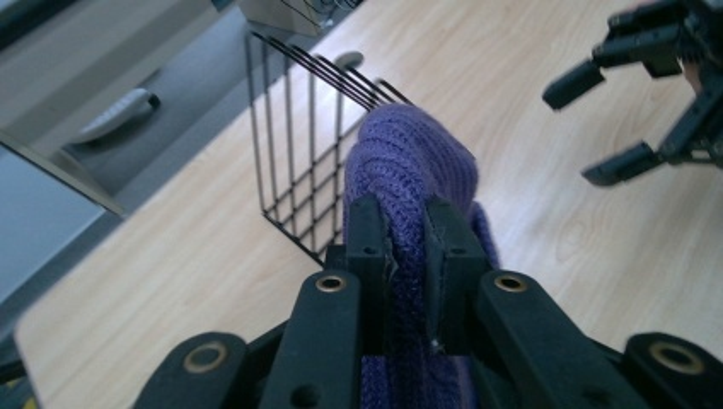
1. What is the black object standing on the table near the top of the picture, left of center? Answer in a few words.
a black wire rack
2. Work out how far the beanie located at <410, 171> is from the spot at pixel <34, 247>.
1599 millimeters
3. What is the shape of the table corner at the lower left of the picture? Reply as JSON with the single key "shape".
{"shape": "rounded"}
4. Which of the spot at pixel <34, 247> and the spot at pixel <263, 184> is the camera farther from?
The spot at pixel <34, 247>
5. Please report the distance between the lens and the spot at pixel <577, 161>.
367 millimeters
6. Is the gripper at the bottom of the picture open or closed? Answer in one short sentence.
The gripper is closed on the purple knitted fabric.
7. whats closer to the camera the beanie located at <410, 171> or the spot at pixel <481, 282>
The spot at pixel <481, 282>
